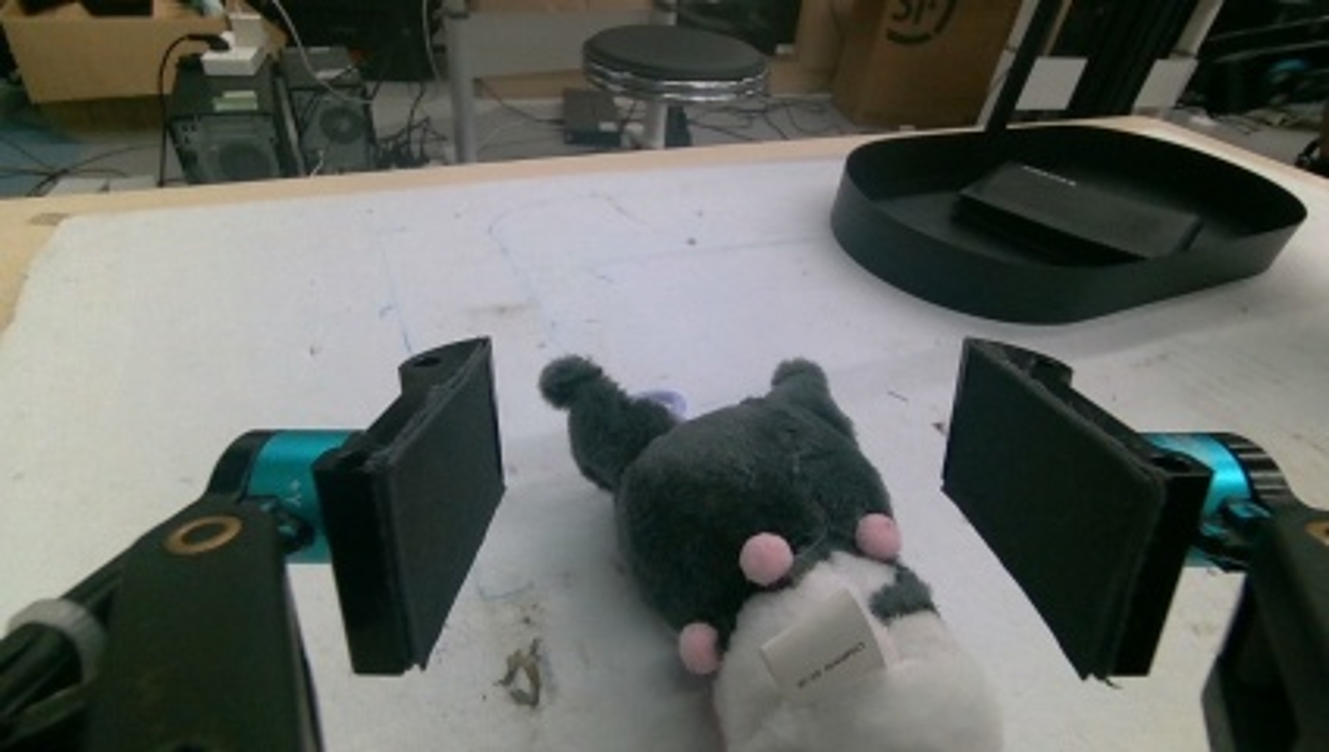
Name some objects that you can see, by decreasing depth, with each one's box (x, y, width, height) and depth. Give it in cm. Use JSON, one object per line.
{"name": "brown cardboard box", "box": [834, 0, 188, 128], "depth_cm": 236.6}
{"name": "brown cardboard box", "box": [0, 0, 226, 103], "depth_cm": 163.5}
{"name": "white power adapter", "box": [204, 13, 62, 62], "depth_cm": 136.0}
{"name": "black round stool", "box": [583, 25, 185, 122], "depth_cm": 104.1}
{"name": "black plastic tray", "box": [831, 125, 476, 198], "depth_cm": 40.8}
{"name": "gray plush toy", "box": [539, 357, 461, 395], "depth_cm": 14.3}

